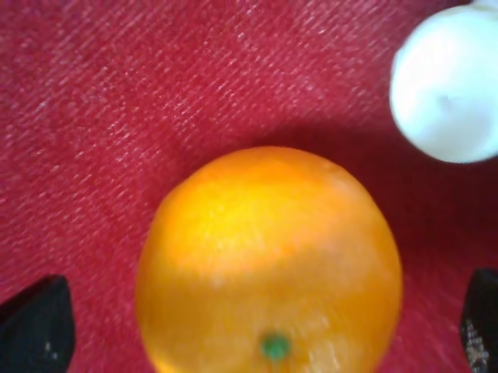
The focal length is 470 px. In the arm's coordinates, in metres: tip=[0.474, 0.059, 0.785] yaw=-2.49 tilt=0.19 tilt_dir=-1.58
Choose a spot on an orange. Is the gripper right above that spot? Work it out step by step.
Orange: at (270, 268)
Going straight down, the gripper lands at: (266, 304)
Error right in the picture ≈ -0.001 m
Error up in the picture ≈ 0.016 m
Picture right, in the arm's axes = (cos(yaw), sin(yaw)) = (cos(-2.49), sin(-2.49)) = (-0.795, -0.606)
Picture up, in the arm's axes = (-sin(yaw), cos(yaw)) = (0.606, -0.795)
Move = error right × picture right + error up × picture up = -0.001 × (-0.795, -0.606) + 0.016 × (0.606, -0.795) = (0.010, -0.012) m
Goal = tip + move = (0.474, 0.059) + (0.010, -0.012) = (0.484, 0.047) m
Distance to move = √(0.010² + (-0.012)²) = 0.016 m
Lined up (within 0.02 m)? 0.016 < 0.02, so yes
